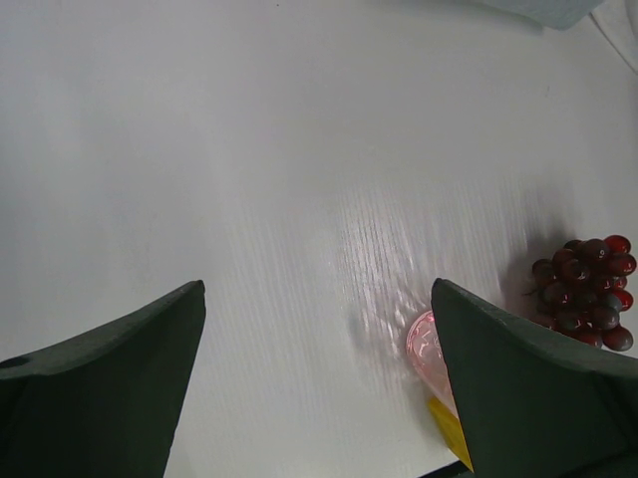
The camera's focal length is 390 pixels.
(1) Under 40 millimetres from the camera, the surface at 104,366? Yes or no?
Solution: No
(2) Calculate the distance from the surface at 606,192 to the surface at 61,378. (in mm) Tell me briefly.
Solution: 466 millimetres
(3) I'd like to know how much farther the surface at 564,121 is than the surface at 61,378 from where the camera is. (in mm) Answer in a sentence.
Solution: It's 304 millimetres deeper.
(4) Tell me the distance from the viewpoint to the surface at 36,343. (in mm) Tell me briefly.
Solution: Estimated at 264 millimetres.
(5) Of the surface at 606,192 and the surface at 560,355, which has the smaller depth? Answer in a sentence.
Solution: The surface at 560,355 is the nearer one.
(6) Looking at this photo, what's the depth of the surface at 211,47? (in mm) Answer in a sentence.
Solution: The camera is 288 millimetres from the surface at 211,47.
